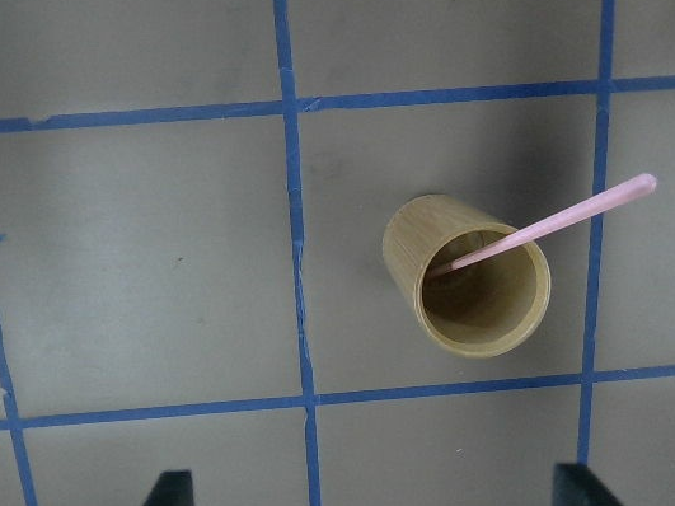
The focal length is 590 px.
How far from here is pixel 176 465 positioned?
1.649 ft

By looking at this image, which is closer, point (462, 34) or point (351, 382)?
point (462, 34)

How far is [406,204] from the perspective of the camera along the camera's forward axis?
1.506 feet

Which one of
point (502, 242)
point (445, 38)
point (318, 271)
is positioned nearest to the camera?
point (502, 242)

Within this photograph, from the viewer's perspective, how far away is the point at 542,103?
45.0cm

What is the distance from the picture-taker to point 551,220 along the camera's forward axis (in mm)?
305

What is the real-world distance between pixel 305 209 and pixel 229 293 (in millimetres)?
91

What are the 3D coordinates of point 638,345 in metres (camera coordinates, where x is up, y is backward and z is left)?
(-0.079, -0.504, -0.258)

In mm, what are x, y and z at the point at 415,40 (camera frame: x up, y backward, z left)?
(156, -433, -57)

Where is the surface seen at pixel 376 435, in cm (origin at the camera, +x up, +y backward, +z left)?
(-15.8, -50.8, -3.4)

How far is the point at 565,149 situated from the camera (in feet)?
1.508

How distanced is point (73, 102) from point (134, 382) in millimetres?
224

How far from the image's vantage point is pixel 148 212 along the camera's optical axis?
45.0 centimetres

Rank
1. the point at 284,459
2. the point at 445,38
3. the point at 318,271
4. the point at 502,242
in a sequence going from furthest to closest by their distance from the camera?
the point at 284,459
the point at 318,271
the point at 445,38
the point at 502,242

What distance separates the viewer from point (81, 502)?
505mm

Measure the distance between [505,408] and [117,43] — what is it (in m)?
0.425

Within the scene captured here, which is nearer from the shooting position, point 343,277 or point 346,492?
point 343,277

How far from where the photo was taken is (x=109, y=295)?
463mm

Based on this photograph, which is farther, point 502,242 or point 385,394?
point 385,394

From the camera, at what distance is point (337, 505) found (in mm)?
521

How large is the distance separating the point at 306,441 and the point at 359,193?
0.717ft

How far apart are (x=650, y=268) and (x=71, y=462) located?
51.2 centimetres

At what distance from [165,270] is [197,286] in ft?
0.091
